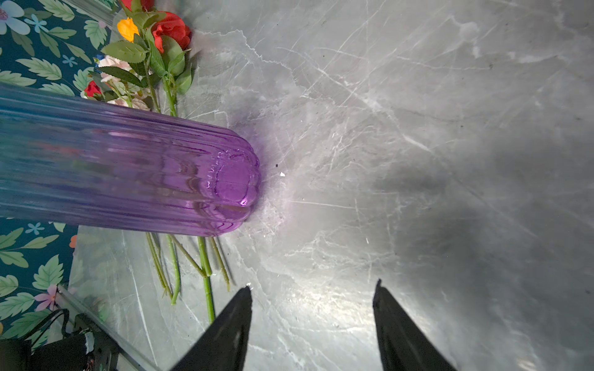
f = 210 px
- the point at (472, 35) depth from viewpoint (centimetres): 14.0
- closer: the point at (450, 101) or the point at (527, 120): point at (527, 120)
- the point at (458, 286) depth from viewpoint (centimetres): 12.7
- the point at (358, 202) camera depth (centimetres): 16.5
- the point at (284, 105) distance to camera (centimetres): 21.9
- sensor-to-point at (451, 111) distance (centimetres): 14.1
